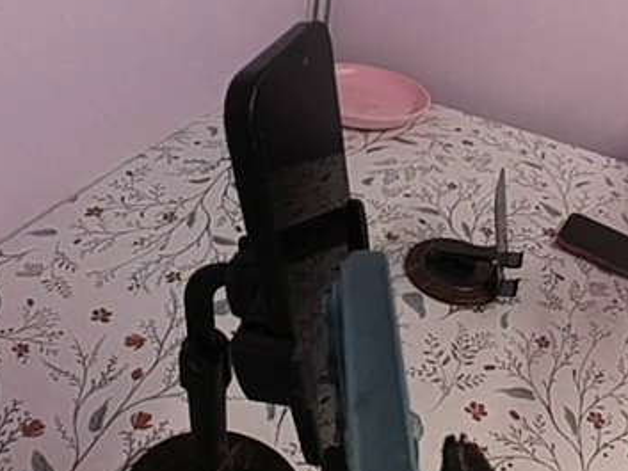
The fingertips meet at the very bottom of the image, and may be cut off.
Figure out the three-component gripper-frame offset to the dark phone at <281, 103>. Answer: Left by 1.9 centimeters; up by 3.3 centimeters; forward by 8.6 centimeters
